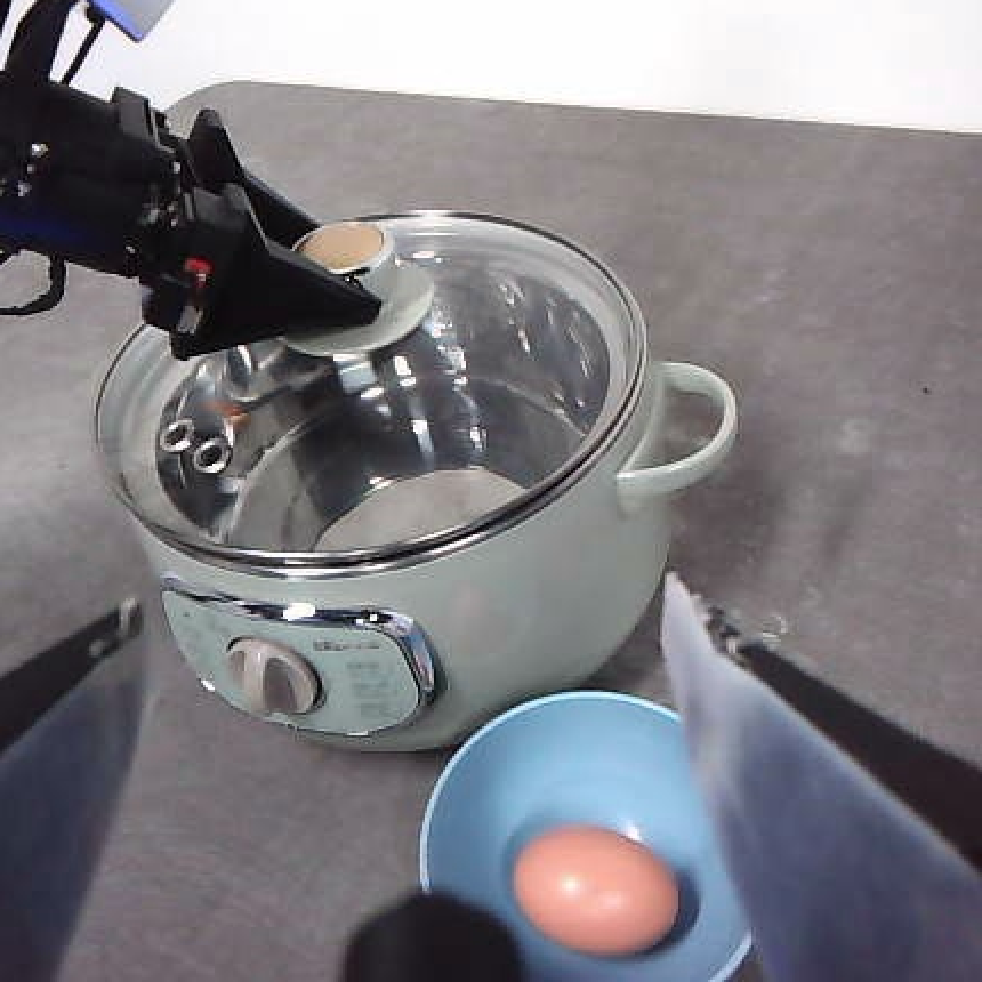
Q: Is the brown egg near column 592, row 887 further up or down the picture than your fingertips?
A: The brown egg near column 592, row 887 is further down in the picture.
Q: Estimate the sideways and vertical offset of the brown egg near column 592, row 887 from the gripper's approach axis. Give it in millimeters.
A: The in-plane displacement from the gripper axis to the brown egg near column 592, row 887 amounts to 62 mm right and 206 mm down.
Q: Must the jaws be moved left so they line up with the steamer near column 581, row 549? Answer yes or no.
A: No.
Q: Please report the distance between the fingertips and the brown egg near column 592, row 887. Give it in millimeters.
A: 270 mm, roughly.
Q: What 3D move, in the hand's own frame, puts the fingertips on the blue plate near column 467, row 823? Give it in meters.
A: Go 0.020 m right, 0.205 m down and 0.192 m forward.
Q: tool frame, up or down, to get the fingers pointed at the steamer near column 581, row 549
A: In the gripper's own frame, the vertical direction toward the steamer near column 581, row 549 is down.
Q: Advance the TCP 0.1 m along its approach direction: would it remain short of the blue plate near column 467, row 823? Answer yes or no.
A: Yes.
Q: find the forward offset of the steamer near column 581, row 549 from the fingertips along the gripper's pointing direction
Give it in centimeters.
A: Approximately 23.1 cm.
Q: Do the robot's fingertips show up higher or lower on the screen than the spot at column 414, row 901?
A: In the picture, the robot's fingertips appear higher than the spot at column 414, row 901.
